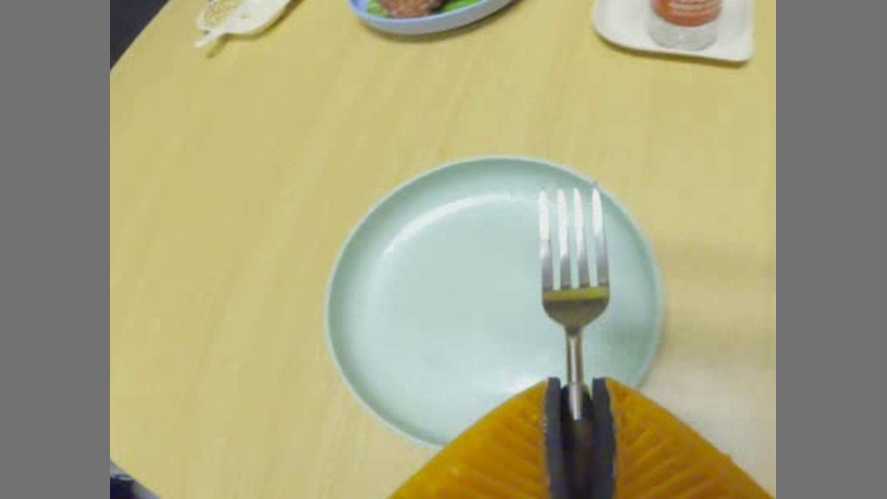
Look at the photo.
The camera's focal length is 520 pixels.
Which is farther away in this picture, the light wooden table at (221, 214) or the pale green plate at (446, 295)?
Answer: The light wooden table.
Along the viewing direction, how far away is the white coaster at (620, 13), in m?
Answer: 0.397m.
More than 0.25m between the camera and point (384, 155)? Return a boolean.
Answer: True
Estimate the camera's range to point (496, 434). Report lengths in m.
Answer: 0.115m.
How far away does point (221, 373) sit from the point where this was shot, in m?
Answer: 0.359m.
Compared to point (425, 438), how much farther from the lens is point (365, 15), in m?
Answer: 0.164m.
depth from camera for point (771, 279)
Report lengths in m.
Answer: 0.272m.
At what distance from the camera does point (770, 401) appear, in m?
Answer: 0.242m.
